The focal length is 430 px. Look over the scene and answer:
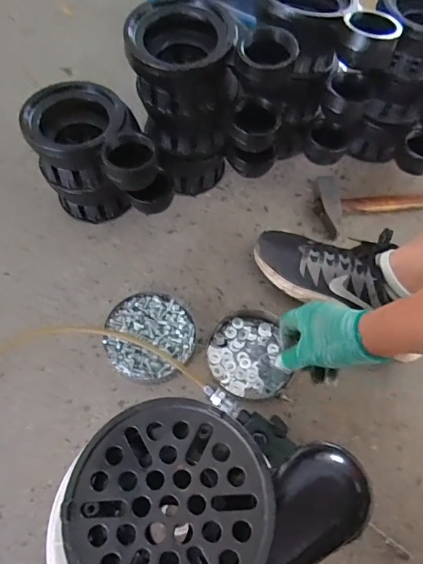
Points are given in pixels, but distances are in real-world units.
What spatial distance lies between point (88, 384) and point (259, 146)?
423 mm

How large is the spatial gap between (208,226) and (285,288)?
17.5 centimetres

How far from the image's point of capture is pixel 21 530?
529 millimetres

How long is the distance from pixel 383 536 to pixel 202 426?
1.284 feet

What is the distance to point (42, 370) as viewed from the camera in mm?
613

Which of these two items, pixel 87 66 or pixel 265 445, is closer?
pixel 265 445

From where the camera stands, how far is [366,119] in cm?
72.1

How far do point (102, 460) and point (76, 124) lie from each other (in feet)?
1.731

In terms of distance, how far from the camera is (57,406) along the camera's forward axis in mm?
592

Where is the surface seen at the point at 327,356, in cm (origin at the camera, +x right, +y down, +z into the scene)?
(13.0, 8.4, 47.9)

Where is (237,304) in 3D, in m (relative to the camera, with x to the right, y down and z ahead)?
(0.041, 0.035, 0.671)

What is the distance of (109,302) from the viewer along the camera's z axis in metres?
0.673

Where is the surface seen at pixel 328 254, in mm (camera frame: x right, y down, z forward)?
(169, -39, 616)

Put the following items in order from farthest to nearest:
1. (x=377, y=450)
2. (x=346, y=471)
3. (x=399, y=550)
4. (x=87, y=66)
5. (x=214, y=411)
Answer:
(x=87, y=66), (x=377, y=450), (x=399, y=550), (x=346, y=471), (x=214, y=411)

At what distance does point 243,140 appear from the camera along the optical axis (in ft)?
1.978

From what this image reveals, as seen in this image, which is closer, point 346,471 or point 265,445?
point 346,471

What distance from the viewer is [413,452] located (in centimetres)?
58.7

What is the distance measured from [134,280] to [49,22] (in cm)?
67.8

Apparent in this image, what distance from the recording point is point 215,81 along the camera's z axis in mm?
569

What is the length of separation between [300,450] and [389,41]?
1.664ft

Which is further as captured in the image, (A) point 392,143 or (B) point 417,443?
(A) point 392,143

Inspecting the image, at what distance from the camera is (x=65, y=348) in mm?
630

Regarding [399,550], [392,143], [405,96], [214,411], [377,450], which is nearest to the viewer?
[214,411]
